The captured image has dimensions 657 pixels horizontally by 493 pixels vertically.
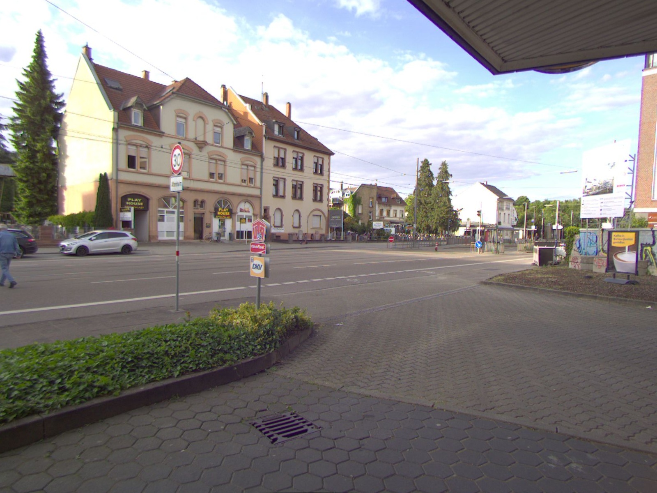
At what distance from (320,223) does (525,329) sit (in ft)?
153

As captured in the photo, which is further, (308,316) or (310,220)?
(310,220)

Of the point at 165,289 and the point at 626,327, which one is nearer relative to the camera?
the point at 626,327

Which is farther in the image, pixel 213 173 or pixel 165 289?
pixel 213 173

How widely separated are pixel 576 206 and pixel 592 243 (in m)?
2.25

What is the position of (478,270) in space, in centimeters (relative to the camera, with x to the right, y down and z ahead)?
(668, 104, 1840)

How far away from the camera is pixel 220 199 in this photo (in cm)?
4048

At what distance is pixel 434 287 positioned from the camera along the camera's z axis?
1252cm

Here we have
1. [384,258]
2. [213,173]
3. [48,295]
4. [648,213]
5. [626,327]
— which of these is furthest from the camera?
[213,173]

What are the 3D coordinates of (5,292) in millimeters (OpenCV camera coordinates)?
(-7945, 1084, 9627)

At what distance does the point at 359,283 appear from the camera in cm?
1352

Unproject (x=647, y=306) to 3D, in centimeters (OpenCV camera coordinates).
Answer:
(671, 122, 881)

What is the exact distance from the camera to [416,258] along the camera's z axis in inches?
978

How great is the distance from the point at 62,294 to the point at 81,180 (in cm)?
3066

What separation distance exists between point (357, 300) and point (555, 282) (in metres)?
6.14

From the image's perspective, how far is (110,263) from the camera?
16.3 m

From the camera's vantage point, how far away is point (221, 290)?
11.4 metres

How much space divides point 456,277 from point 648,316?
778 cm

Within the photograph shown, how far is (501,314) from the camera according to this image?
8315 millimetres

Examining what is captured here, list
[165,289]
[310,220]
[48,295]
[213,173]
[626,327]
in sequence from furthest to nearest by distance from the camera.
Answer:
[310,220]
[213,173]
[165,289]
[48,295]
[626,327]

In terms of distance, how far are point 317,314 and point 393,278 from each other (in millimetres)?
7275

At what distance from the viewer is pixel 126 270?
1445cm

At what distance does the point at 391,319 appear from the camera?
8.01 meters
